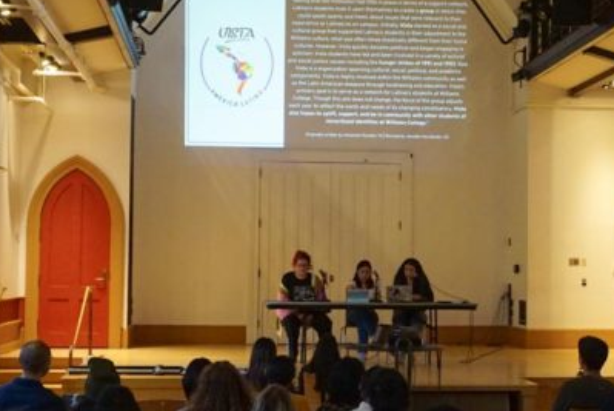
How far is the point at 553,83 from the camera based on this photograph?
13.0 metres

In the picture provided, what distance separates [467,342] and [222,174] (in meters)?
4.00

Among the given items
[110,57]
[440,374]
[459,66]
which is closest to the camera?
[440,374]

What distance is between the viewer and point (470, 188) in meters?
14.1

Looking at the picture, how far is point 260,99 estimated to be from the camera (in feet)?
44.9

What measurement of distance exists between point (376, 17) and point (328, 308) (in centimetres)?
575

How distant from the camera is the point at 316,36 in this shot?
1381cm

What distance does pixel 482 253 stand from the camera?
14.2 m

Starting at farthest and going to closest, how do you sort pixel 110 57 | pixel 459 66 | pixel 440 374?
pixel 459 66
pixel 110 57
pixel 440 374

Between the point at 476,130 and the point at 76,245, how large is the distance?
555cm

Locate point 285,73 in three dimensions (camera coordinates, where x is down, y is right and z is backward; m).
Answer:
(-1.73, -0.27, -13.56)

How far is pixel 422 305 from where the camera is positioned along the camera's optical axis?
9408mm

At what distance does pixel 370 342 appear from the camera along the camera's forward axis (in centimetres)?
1057

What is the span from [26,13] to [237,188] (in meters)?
4.53

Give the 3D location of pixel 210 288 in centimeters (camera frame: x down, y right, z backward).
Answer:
(111, -128, -1380)

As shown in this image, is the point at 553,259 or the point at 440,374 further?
the point at 553,259

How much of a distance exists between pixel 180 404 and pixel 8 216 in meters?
6.57

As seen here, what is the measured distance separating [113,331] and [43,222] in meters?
1.57

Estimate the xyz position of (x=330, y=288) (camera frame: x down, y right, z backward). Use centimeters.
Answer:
(112, 32, -1385)

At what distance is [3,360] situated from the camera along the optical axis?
438 inches

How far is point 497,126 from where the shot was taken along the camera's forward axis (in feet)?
46.7

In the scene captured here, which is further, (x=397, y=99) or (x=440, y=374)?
(x=397, y=99)
